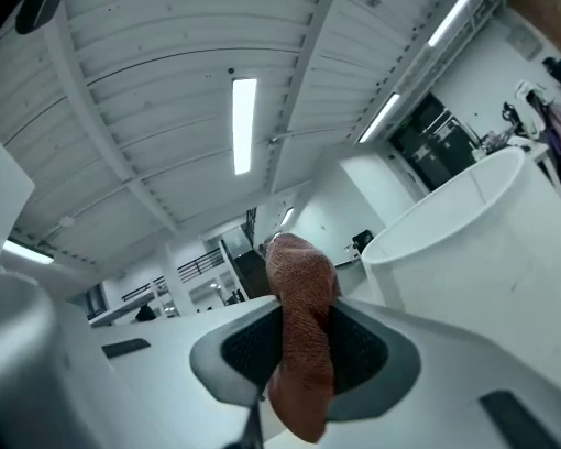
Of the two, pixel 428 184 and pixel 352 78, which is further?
pixel 428 184

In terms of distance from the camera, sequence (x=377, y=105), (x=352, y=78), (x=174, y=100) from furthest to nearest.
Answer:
(x=377, y=105), (x=352, y=78), (x=174, y=100)

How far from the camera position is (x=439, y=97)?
214.2cm

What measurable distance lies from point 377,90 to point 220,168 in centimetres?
314.6

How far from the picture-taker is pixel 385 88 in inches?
82.82

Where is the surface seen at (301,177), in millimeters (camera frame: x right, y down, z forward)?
(513, -1153, 3964)

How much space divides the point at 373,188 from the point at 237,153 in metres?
2.696

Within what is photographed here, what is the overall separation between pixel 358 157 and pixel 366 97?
1.307m

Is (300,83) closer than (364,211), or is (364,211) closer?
(300,83)

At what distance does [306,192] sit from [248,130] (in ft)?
10.094

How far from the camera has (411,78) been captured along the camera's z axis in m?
2.018

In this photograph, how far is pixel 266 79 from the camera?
4.774 feet

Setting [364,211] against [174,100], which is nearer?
[174,100]

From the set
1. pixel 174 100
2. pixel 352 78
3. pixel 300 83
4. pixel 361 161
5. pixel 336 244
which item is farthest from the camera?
pixel 336 244

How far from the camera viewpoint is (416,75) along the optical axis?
75.17 inches

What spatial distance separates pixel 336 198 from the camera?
3.586 metres

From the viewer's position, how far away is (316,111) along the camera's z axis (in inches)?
88.13

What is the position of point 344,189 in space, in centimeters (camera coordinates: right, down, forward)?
(134.1, -72.8, 326.1)

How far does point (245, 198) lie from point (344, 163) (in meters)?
2.183

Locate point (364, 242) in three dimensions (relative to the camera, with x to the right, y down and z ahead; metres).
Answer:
(1.760, 0.402, 3.214)

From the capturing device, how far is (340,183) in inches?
129.46

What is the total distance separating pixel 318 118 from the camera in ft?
7.855

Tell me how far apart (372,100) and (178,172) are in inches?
140.31
